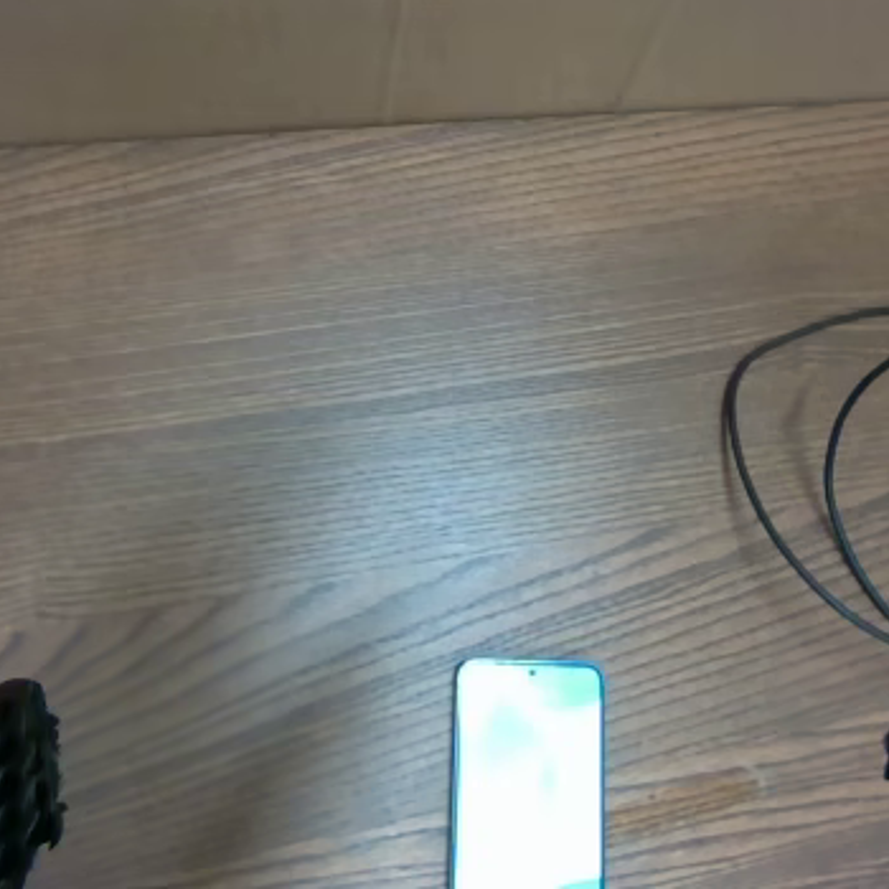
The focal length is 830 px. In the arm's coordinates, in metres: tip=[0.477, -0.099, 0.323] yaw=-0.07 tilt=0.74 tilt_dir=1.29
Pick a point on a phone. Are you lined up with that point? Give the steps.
Phone: at (529, 722)
Going straight down, the gripper lands at: (323, 669)
Error right in the image ≈ 0.102 m
Error up in the image ≈ -0.024 m
Image right, in the arm's axes = (cos(yaw), sin(yaw)) = (cos(-0.07), sin(-0.07)) = (0.998, -0.070)
Image up, in the arm's axes = (-sin(yaw), cos(yaw)) = (0.070, 0.998)
Move = error right × image right + error up × image up = 0.102 × (0.998, -0.070) + (-0.024) × (0.070, 0.998) = (0.100, -0.031) m
New position = tip + move = (0.477, -0.099) + (0.100, -0.031) = (0.577, -0.130) m
Length of the move = √(0.100² + (-0.031)²) = 0.105 m
Lined up (within 0.02 m)? 0.105 ≥ 0.02, so no
